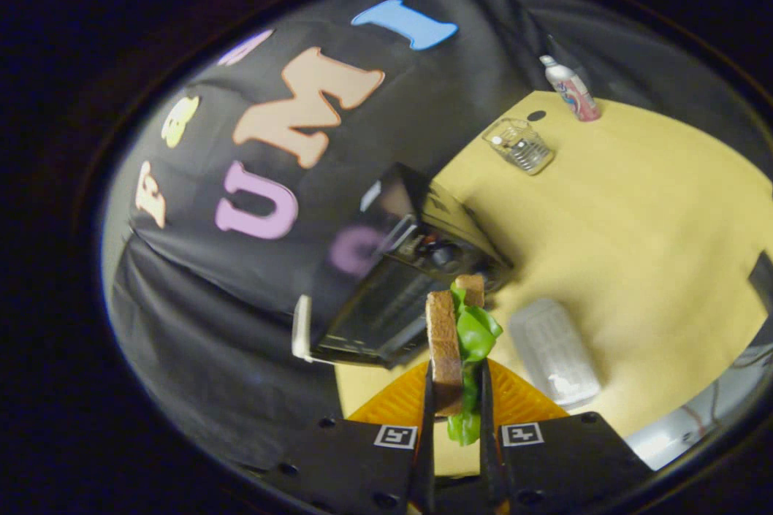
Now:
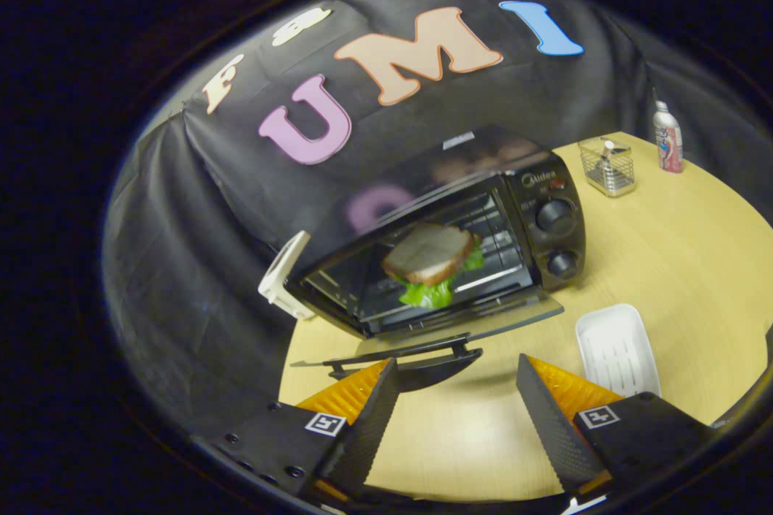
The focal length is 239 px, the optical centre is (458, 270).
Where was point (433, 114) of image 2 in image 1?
[355, 154]
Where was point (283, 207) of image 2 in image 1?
[277, 279]
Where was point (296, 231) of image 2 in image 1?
[298, 295]
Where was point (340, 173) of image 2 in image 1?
[308, 233]
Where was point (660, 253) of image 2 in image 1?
[589, 223]
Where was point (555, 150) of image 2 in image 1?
[477, 138]
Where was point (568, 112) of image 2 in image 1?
[475, 95]
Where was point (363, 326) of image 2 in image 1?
[377, 359]
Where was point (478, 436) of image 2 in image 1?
hidden
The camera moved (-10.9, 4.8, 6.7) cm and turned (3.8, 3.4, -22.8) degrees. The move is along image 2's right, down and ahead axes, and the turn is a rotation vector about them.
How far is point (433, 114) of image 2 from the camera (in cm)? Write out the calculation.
Same point in image 1: (355, 154)
Lens distortion: too large to triangulate
Depth by eye: about 51.8 cm
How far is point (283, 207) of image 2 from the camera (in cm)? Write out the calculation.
Same point in image 1: (277, 279)
Lens distortion: too large to triangulate
Depth by eye: about 68.6 cm
